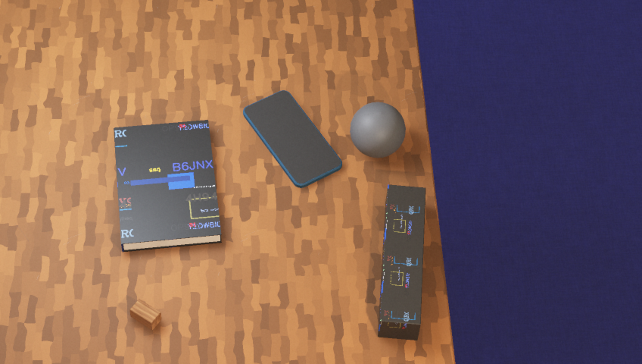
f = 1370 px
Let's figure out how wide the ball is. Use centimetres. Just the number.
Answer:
7
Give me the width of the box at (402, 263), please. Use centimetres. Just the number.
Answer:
5
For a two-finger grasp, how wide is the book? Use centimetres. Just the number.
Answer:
12
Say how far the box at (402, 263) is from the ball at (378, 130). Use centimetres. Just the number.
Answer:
18
